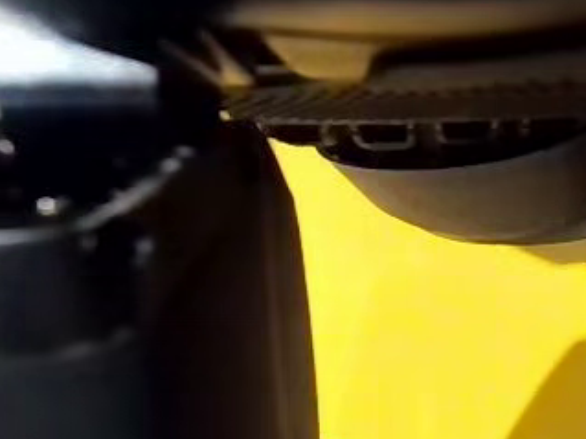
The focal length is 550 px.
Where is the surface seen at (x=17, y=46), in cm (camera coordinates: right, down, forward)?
(-2.4, -1.5, 5.6)

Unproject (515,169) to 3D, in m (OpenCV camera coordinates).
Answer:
(0.047, -0.010, 0.112)

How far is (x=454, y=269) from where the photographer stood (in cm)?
15.9

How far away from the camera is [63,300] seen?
0.150 feet

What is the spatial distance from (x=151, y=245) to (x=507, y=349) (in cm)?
11.5

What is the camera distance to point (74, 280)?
4.6 centimetres

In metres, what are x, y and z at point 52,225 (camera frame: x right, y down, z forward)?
(-0.018, 0.001, 0.046)

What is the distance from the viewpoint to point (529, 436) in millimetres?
122

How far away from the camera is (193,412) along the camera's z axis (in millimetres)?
52

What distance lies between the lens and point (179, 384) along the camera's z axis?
0.050 m

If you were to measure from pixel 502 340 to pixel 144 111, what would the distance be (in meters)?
0.116

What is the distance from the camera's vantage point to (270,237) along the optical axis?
6.4 centimetres

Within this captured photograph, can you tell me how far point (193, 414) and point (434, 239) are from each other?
131mm

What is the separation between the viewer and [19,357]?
46mm

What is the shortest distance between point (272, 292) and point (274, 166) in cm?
1.5

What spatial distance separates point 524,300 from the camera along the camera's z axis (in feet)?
0.458
